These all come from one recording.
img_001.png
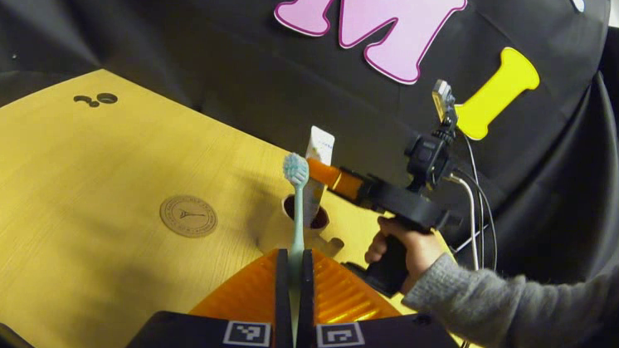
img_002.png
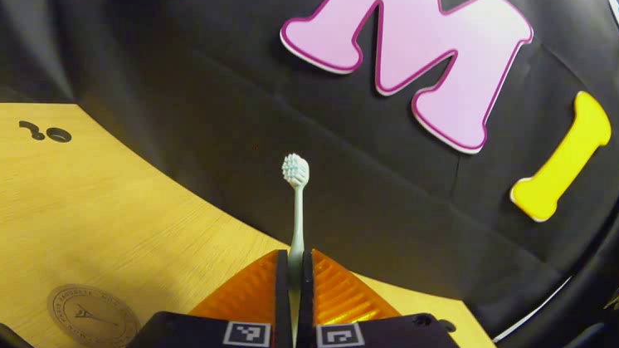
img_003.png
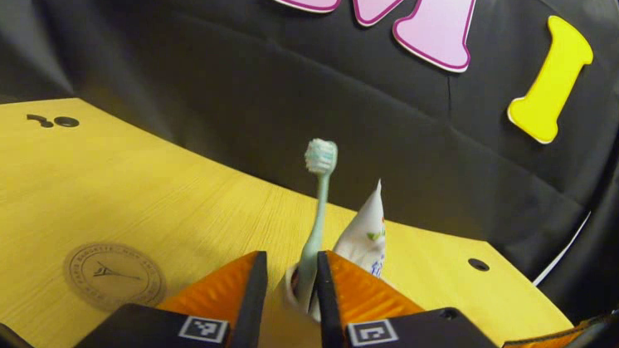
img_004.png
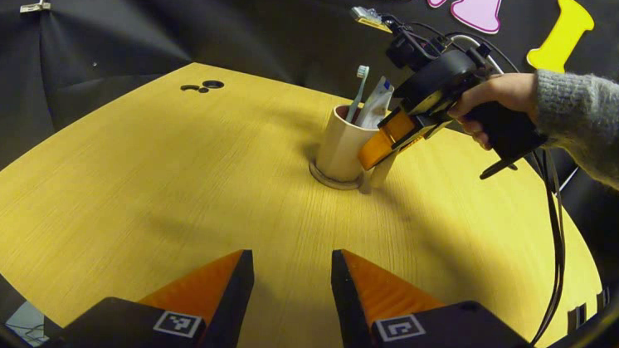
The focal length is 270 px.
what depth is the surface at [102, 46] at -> 47.8 cm
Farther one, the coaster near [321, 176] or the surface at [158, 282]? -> the coaster near [321, 176]
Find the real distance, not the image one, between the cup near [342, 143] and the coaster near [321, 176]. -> 7.7 cm
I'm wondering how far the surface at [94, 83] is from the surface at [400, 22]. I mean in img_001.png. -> 78.0 cm
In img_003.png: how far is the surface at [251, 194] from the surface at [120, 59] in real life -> 41.3 cm
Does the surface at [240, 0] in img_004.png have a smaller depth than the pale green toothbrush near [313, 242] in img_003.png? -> no
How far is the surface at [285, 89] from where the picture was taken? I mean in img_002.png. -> 35.6 cm
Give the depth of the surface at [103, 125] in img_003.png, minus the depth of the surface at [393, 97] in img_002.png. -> 7.0 cm
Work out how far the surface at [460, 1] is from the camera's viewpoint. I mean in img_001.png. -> 39.5 cm
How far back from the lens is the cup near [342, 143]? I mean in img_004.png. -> 36.1 cm
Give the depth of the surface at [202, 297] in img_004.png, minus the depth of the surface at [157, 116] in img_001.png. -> -45.6 cm
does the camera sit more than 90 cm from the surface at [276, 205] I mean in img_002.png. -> no
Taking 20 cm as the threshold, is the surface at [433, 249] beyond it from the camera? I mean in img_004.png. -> yes
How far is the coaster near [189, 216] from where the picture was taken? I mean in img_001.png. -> 39.5 cm
